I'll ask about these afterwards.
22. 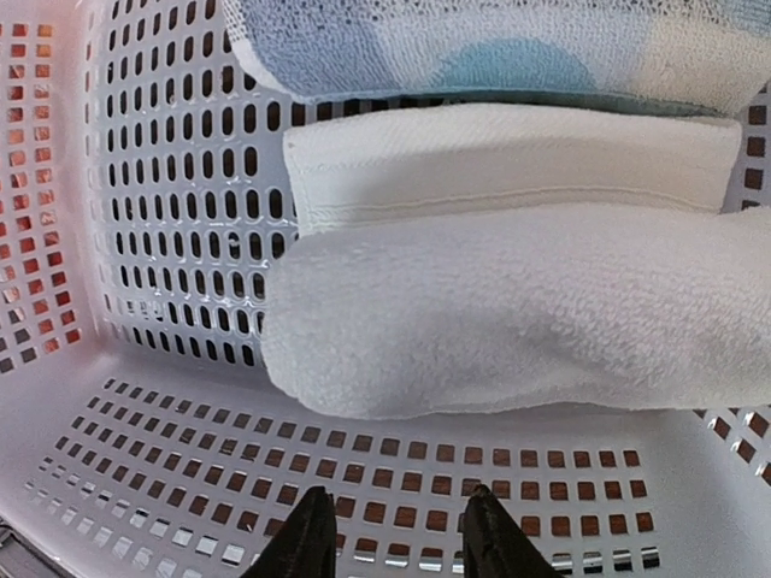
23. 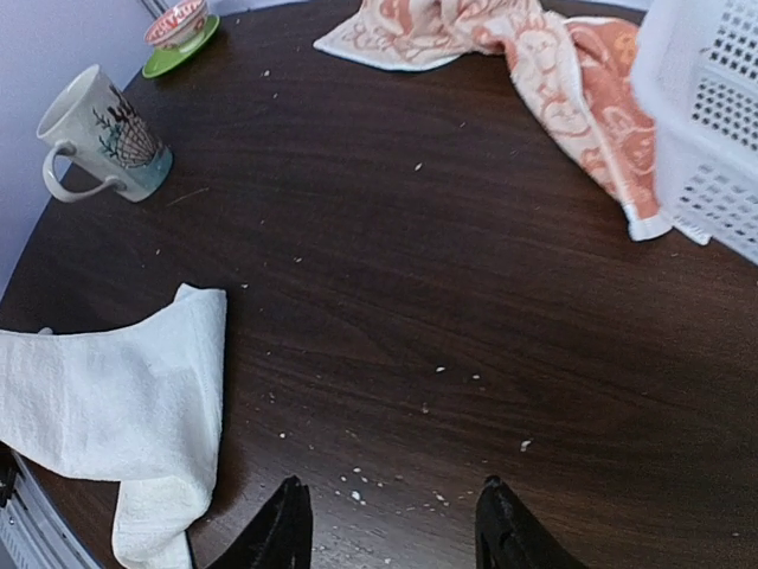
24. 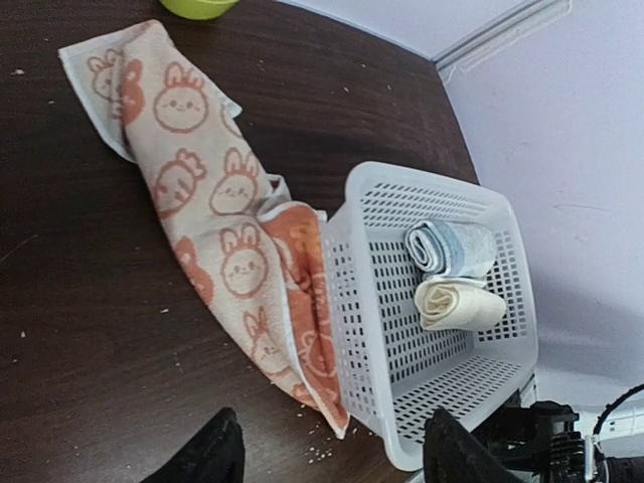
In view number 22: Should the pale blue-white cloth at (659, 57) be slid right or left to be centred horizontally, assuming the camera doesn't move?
left
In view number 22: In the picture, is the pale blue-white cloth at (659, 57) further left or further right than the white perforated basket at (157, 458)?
right
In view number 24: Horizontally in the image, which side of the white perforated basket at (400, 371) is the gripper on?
left
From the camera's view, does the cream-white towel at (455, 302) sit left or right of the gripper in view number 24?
right
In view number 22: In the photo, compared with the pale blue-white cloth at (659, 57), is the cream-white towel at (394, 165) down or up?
down
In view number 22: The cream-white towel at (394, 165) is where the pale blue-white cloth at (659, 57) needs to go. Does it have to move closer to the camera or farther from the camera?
farther
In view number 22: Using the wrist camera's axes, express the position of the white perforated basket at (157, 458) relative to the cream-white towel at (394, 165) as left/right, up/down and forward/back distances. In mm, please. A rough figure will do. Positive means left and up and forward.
94, -102, 23
